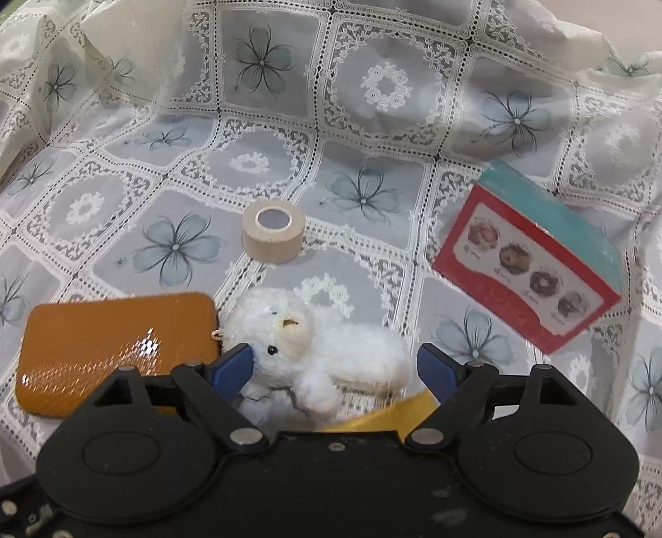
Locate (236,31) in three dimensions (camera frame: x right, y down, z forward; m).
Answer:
(-0.099, -0.235, 0.219)

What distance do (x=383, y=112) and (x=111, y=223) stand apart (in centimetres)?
25.9

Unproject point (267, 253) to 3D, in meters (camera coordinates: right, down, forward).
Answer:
(-0.052, -0.014, 0.221)

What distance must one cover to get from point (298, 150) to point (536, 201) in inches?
9.26

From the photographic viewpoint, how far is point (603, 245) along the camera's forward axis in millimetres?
177

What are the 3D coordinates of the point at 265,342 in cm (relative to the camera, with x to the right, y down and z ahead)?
(-3.3, 3.1, 13.5)

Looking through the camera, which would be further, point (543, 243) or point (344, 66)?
point (344, 66)

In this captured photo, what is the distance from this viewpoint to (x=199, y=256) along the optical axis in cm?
22.0

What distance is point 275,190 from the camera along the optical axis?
278mm

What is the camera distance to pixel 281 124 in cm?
29.6

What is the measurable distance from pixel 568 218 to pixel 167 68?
0.436 m

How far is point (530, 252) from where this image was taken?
0.187 m

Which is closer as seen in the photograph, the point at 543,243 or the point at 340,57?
the point at 543,243

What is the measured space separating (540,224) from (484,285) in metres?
0.072

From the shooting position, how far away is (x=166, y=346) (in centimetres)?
15.2

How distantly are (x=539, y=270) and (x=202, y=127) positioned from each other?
371 millimetres

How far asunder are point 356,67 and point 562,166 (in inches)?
8.10

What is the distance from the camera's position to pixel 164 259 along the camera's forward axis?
0.690 feet

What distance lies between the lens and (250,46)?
0.751ft

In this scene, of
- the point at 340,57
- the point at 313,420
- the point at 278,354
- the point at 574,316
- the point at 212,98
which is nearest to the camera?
the point at 278,354

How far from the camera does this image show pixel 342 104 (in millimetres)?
250

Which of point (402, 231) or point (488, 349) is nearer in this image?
point (488, 349)

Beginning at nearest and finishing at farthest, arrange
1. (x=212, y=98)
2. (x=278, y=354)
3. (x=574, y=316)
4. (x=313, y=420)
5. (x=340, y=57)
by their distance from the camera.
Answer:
(x=278, y=354), (x=313, y=420), (x=574, y=316), (x=340, y=57), (x=212, y=98)
